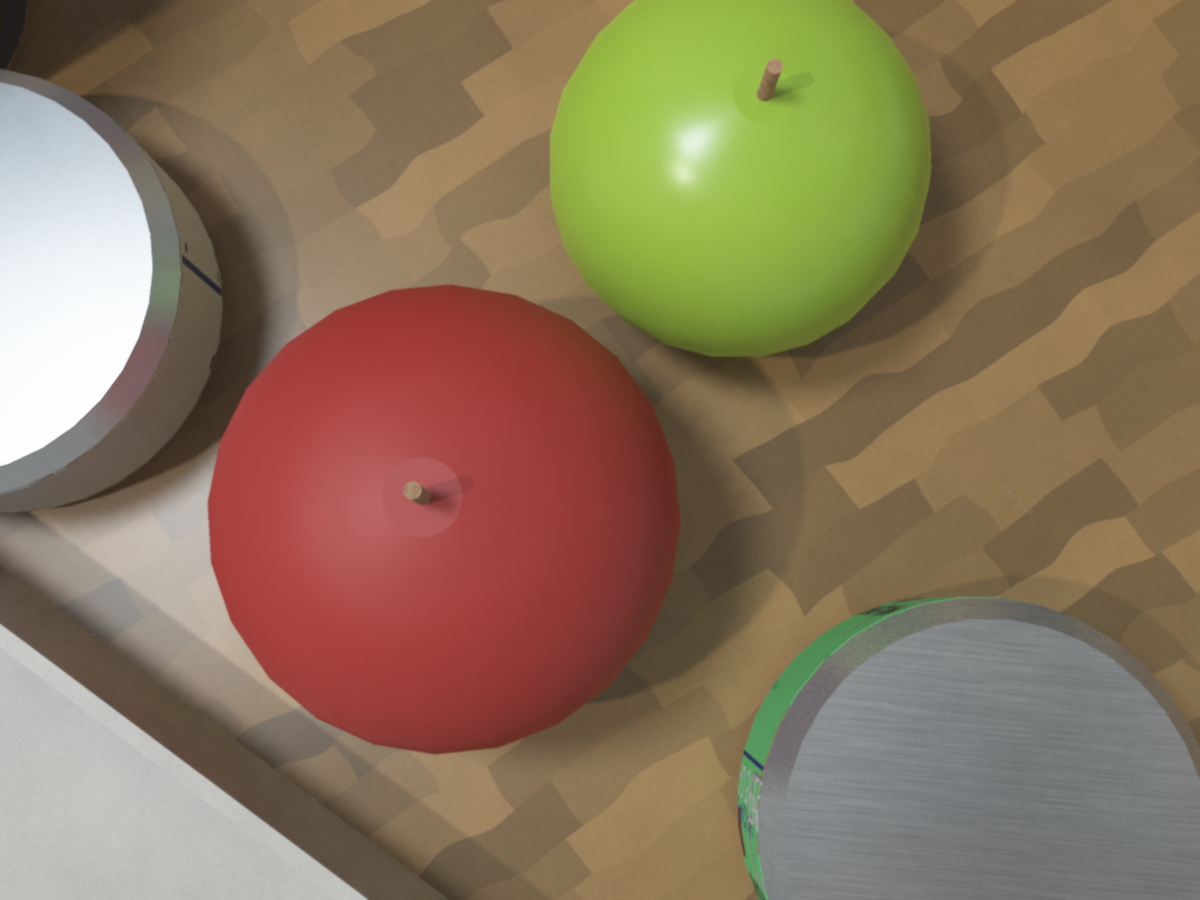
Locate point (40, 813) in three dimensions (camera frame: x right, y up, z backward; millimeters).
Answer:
(-114, -74, -235)

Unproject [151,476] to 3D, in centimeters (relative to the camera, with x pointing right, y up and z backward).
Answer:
(-9.6, -0.6, -24.8)

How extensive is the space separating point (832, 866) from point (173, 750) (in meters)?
0.121

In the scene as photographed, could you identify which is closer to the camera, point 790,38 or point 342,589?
point 342,589

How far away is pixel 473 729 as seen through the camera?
0.610 ft

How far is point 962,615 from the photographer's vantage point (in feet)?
0.700

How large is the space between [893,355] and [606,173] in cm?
8.8

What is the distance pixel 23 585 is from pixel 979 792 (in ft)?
0.638

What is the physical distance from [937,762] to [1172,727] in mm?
44

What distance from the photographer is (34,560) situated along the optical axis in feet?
0.803

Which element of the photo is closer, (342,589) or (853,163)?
(342,589)

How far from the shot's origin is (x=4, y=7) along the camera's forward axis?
24.6 centimetres

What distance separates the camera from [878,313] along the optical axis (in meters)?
0.256

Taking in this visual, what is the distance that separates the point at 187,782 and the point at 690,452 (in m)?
0.119

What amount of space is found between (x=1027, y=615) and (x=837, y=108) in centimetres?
9.8

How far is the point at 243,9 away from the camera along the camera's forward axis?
26.2cm

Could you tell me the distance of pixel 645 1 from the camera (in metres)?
0.206

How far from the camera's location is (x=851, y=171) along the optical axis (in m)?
0.194

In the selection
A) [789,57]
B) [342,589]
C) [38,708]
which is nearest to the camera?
[342,589]

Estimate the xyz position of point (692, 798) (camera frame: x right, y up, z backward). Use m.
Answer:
(0.019, -0.073, -0.241)

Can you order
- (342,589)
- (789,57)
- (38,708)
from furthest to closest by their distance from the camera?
(38,708)
(789,57)
(342,589)

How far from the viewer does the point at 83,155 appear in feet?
0.723

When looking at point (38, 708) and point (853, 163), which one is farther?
point (38, 708)
